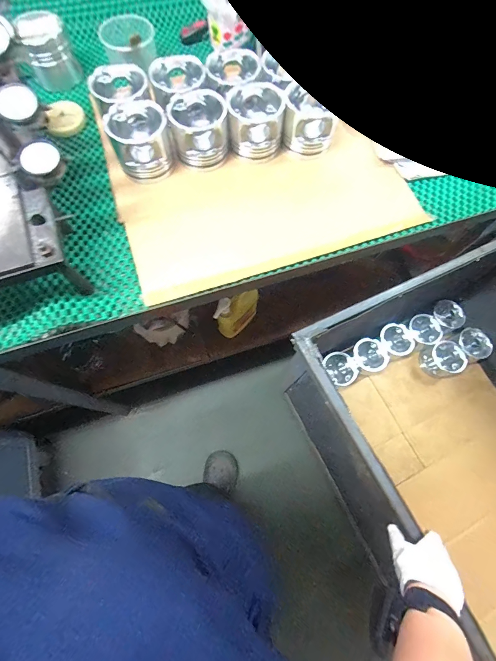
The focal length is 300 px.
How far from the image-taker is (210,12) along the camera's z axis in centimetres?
71.1

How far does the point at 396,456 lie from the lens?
1077 millimetres

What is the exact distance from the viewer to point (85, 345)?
89.2cm

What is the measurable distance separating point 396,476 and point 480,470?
0.314 m

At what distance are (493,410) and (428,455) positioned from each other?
1.088 ft

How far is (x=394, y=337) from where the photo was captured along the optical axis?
1.142 meters

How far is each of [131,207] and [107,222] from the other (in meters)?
0.061

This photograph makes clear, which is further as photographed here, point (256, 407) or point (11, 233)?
point (256, 407)

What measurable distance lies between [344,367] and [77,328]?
85.3 cm

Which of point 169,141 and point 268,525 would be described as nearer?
point 169,141

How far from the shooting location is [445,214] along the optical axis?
2.142 feet

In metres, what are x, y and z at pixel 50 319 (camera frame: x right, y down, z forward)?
(-0.338, -0.019, 0.520)

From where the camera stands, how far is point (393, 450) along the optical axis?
1.084m

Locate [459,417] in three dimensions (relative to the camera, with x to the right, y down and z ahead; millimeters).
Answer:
(800, 328, 1150)

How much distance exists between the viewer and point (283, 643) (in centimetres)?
87.8

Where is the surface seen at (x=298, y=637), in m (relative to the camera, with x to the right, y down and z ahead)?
(0.145, 0.879, 0.871)

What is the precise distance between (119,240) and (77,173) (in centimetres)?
19.8

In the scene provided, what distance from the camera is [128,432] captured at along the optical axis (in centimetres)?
124.5

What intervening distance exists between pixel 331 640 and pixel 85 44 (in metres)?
1.750

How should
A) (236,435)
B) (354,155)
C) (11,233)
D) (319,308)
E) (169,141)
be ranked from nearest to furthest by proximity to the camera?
(11,233) → (169,141) → (354,155) → (319,308) → (236,435)

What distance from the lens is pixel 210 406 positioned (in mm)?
1323

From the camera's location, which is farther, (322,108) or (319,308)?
(319,308)

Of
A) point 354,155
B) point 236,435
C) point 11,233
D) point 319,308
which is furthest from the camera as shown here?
point 236,435
